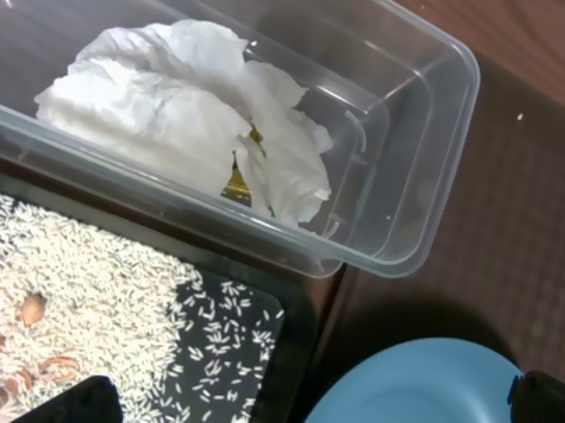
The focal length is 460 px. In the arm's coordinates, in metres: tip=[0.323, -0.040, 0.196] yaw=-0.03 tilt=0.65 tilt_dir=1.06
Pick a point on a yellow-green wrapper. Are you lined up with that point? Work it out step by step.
Yellow-green wrapper: pixel (239, 182)
Where the gripper would land if lowered vertically: (204, 323)
Gap right in the picture ≈ 0.011 m
Gap up in the picture ≈ 0.079 m
Picture right, in the arm's axes = (cos(yaw), sin(yaw)) = (cos(-0.03), sin(-0.03)) = (1.000, -0.030)
Picture up, in the arm's axes = (-sin(yaw), cos(yaw)) = (0.030, 1.000)
Move = gap right × picture right + gap up × picture up = 0.011 × (1.000, -0.030) + 0.079 × (0.030, 1.000) = (0.013, 0.079) m
Goal = tip + move = (0.323, -0.040) + (0.013, 0.079) = (0.336, 0.039) m
Length of the move = √(0.013² + 0.079²) = 0.080 m
Lined up (within 0.02 m)? 0.080 ≥ 0.02, so no
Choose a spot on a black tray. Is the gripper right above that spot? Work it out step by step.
Black tray: pixel (267, 334)
Where the gripper would land if lowered vertically: (204, 323)
Gap right in the picture ≈ 0.040 m
Gap up in the picture ≈ -0.008 m
Picture right, in the arm's axes = (cos(yaw), sin(yaw)) = (cos(-0.03), sin(-0.03)) = (1.000, -0.030)
Picture up, in the arm's axes = (-sin(yaw), cos(yaw)) = (0.030, 1.000)
Move = gap right × picture right + gap up × picture up = 0.040 × (1.000, -0.030) + (-0.008) × (0.030, 1.000) = (0.040, -0.009) m
Goal = tip + move = (0.323, -0.040) + (0.040, -0.009) = (0.363, -0.049) m
Length of the move = √(0.040² + (-0.009)²) = 0.041 m
Lined up (within 0.02 m)? 0.041 ≥ 0.02, so no
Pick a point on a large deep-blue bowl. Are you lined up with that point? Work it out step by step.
Large deep-blue bowl: pixel (423, 419)
Where the gripper would land if lowered vertically: (204, 323)
Gap right in the picture ≈ 0.153 m
Gap up in the picture ≈ -0.070 m
Picture right, in the arm's axes = (cos(yaw), sin(yaw)) = (cos(-0.03), sin(-0.03)) = (1.000, -0.030)
Picture up, in the arm's axes = (-sin(yaw), cos(yaw)) = (0.030, 1.000)
Move = gap right × picture right + gap up × picture up = 0.153 × (1.000, -0.030) + (-0.070) × (0.030, 1.000) = (0.151, -0.075) m
Goal = tip + move = (0.323, -0.040) + (0.151, -0.075) = (0.474, -0.115) m
Length of the move = √(0.151² + (-0.075)²) = 0.169 m
Lined up (within 0.02 m)? 0.169 ≥ 0.02, so no
